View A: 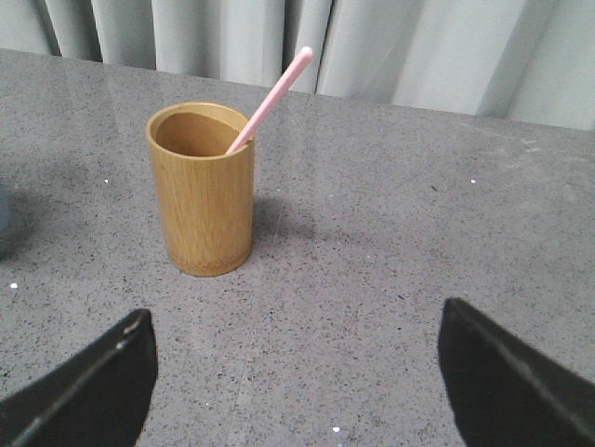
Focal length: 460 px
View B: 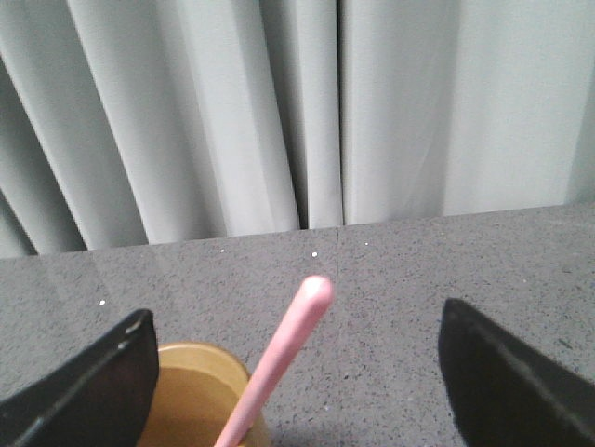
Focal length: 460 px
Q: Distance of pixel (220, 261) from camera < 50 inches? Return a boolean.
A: true
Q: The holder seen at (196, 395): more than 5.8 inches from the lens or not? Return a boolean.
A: true
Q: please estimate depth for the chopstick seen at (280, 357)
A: 5.3 inches or so.
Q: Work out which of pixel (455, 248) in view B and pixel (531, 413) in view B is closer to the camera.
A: The closer one is pixel (531, 413) in view B.
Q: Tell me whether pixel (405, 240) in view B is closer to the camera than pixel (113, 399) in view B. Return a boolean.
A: false
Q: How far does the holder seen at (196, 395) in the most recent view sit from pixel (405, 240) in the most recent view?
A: Roughly 12.3 inches.
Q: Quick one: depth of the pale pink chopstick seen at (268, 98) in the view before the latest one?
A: Maybe 12.0 inches.
